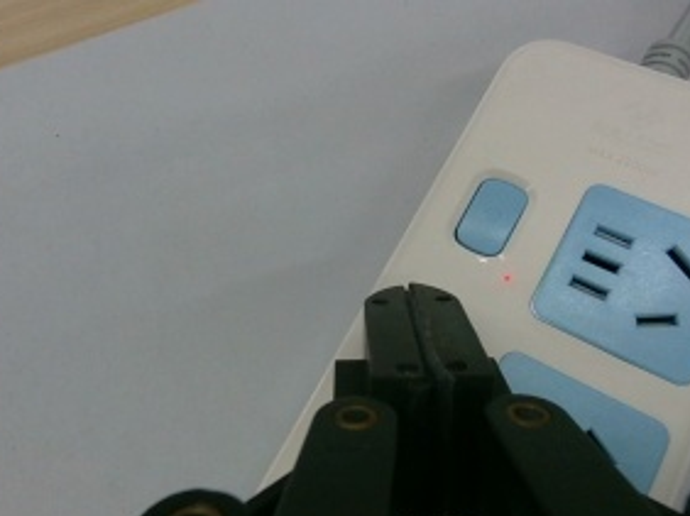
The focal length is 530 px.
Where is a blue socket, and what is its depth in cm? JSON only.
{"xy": [639, 280], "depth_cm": 10.7}
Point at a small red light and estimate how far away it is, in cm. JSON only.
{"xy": [507, 280], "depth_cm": 11.2}
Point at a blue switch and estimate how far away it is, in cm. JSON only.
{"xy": [490, 216], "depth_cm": 11.7}
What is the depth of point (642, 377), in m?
0.102
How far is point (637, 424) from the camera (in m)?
0.100
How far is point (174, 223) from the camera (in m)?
0.164
